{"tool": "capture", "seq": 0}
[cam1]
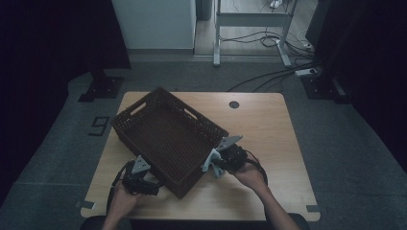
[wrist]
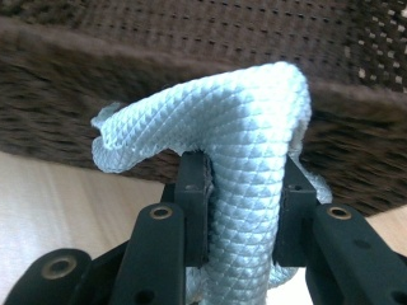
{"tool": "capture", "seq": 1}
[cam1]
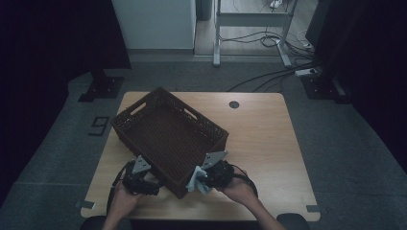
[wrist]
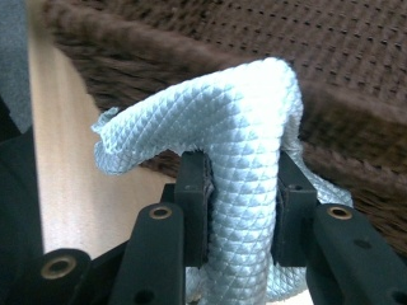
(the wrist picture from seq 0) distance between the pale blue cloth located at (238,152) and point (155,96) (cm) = 2.9
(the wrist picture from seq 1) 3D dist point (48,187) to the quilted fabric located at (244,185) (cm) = 17.1
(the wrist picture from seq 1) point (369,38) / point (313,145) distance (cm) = 21.9
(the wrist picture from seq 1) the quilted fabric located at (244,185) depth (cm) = 7.3
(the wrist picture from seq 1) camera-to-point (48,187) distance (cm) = 19.4
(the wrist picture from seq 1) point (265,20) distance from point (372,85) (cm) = 11.3
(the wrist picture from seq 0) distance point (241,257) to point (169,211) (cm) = 2.3
